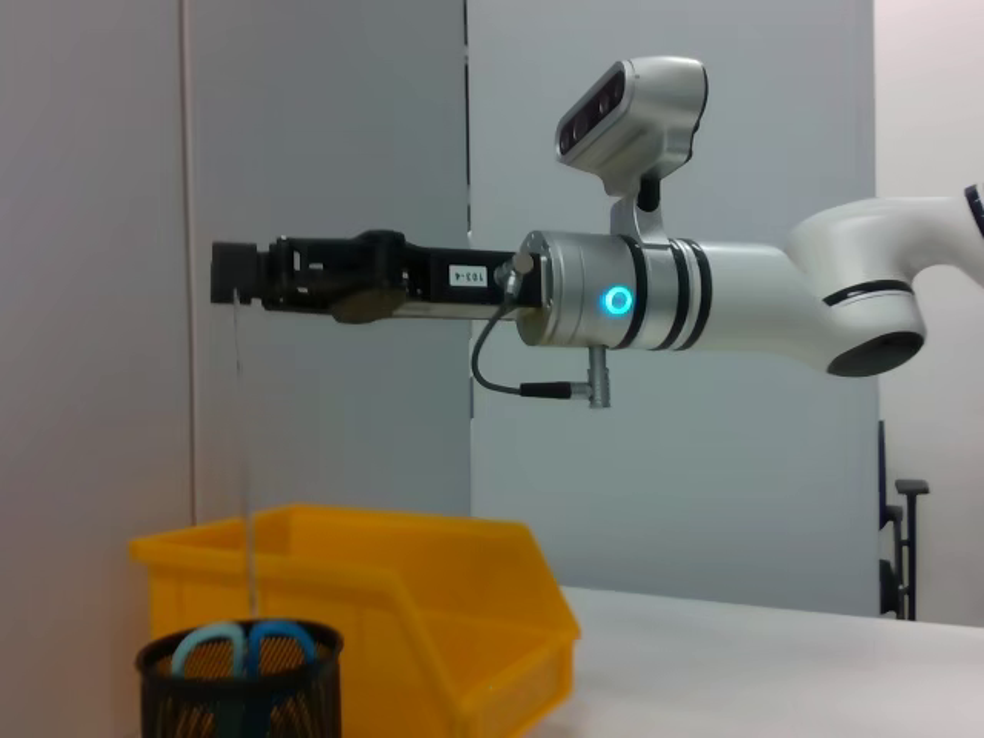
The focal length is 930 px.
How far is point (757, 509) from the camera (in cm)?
92.7
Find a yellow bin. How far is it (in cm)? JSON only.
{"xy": [449, 611], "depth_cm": 58.2}
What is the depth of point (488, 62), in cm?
98.1
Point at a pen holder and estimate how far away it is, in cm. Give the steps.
Pixel: (292, 700)
Opposite edges: (142, 679), (339, 679)
Span in the image = 339 - 142 = 197 px
True span ≈ 7.5 cm
Distance = focal length · true span / span in the image = 930 · 7.5 / 197 = 35.4 cm
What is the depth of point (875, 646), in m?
0.71
